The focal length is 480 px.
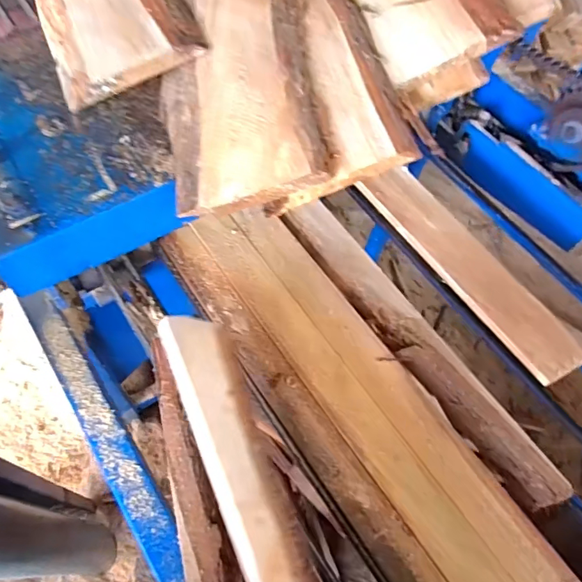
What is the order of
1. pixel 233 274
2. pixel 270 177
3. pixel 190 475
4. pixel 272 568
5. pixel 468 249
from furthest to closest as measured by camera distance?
pixel 468 249
pixel 233 274
pixel 270 177
pixel 190 475
pixel 272 568

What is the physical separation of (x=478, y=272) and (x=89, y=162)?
48.3 centimetres

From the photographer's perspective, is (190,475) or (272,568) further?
(190,475)

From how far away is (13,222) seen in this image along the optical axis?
45.6 centimetres

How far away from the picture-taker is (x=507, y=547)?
0.476 m

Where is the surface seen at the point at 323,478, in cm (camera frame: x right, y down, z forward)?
(3.2, 19.7, 49.0)

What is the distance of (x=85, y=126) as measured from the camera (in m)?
0.526

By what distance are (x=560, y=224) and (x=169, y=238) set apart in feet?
1.932

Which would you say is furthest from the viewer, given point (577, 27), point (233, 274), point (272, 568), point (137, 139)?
point (577, 27)

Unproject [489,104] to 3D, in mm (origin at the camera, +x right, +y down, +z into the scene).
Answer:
(335, -317, 880)

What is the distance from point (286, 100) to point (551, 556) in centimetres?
51.9

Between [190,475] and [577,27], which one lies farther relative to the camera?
[577,27]

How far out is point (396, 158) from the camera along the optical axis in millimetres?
480

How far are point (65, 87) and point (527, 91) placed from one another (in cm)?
74.4

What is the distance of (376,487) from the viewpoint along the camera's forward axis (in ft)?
1.591

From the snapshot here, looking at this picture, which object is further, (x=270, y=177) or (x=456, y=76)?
(x=456, y=76)

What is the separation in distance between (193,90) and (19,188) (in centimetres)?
21.5

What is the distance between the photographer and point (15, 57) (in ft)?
1.854

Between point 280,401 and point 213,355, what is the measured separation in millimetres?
114

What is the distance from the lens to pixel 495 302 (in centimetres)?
61.2

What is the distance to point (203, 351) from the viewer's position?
44.5 centimetres

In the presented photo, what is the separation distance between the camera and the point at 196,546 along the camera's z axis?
397 mm

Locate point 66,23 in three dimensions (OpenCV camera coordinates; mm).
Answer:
(-276, -322, 575)
